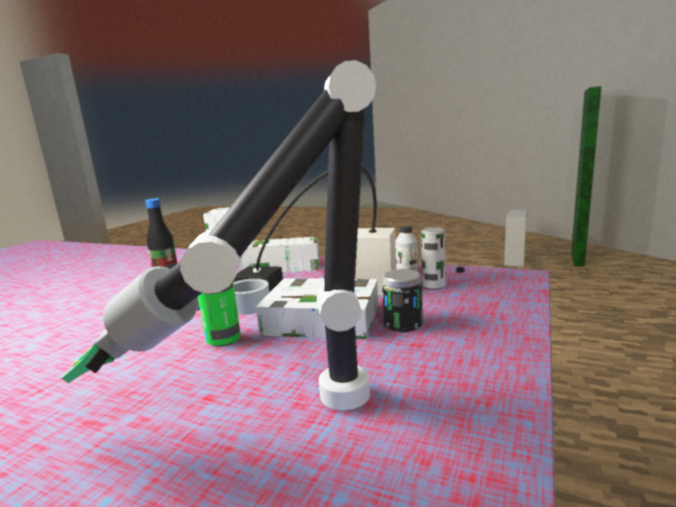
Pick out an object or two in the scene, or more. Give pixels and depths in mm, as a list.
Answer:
- bottle (160,238): 1026 mm
- box (301,309): 771 mm
- can (434,258): 947 mm

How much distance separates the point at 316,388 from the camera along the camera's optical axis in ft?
2.05

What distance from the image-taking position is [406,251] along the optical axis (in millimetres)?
1077

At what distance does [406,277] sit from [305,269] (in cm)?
46.2

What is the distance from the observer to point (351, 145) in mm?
491

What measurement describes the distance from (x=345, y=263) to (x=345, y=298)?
4.3cm

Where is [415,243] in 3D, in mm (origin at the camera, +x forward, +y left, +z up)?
(1080, -195, 24)

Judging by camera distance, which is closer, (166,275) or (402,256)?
(166,275)

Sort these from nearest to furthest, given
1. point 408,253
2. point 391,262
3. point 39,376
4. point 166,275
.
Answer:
point 166,275 → point 39,376 → point 391,262 → point 408,253

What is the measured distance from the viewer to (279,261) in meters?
1.17

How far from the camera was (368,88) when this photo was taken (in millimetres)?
469

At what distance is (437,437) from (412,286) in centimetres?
29.7

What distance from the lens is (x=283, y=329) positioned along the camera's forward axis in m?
0.79

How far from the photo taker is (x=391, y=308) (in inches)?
30.24

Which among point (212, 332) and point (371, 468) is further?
point (212, 332)

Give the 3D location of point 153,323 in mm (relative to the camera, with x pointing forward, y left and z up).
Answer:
(444, 188, -71)

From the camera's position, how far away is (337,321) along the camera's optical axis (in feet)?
1.76

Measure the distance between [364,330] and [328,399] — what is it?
0.20 m
